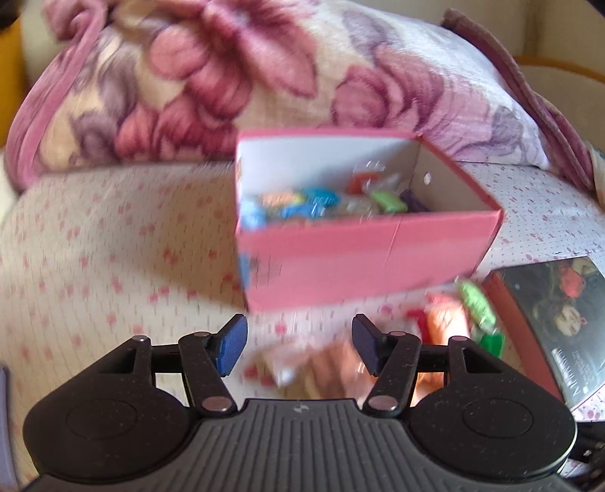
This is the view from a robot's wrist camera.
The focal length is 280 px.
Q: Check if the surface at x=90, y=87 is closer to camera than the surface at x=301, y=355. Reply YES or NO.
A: NO.
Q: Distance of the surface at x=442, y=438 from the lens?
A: Approx. 4.4 cm.
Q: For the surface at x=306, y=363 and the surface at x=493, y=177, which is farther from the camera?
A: The surface at x=493, y=177.
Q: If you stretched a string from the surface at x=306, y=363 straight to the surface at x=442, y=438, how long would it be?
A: Approx. 17.2 cm.
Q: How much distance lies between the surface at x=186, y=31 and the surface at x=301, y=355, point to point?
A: Approx. 54.3 cm.
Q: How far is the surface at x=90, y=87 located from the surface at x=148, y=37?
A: Approx. 16.2 cm.
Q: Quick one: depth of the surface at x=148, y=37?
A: Approx. 36.5 cm.
